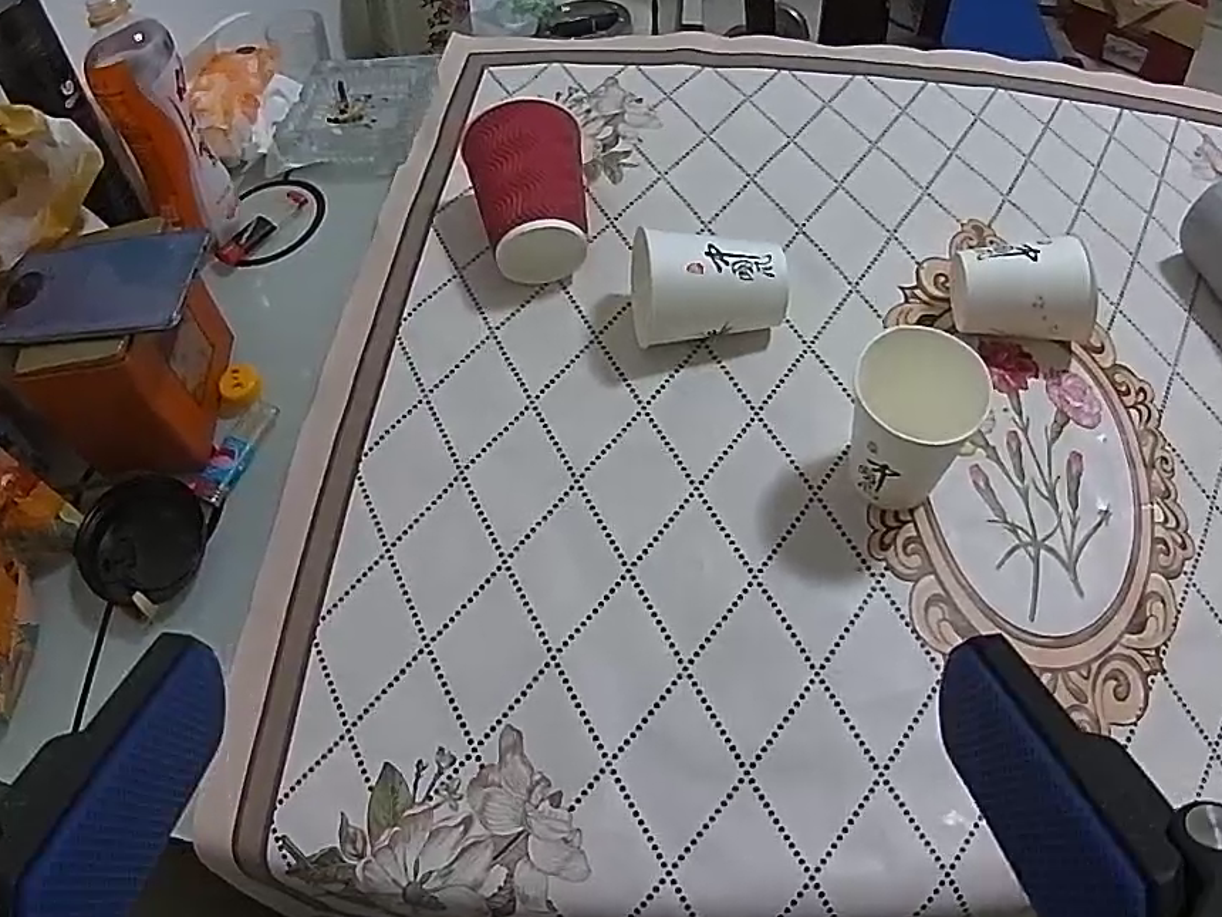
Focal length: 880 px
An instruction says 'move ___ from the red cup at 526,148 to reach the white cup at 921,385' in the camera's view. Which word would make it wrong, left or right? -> left
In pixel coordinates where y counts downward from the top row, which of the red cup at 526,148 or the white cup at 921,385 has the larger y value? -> the white cup
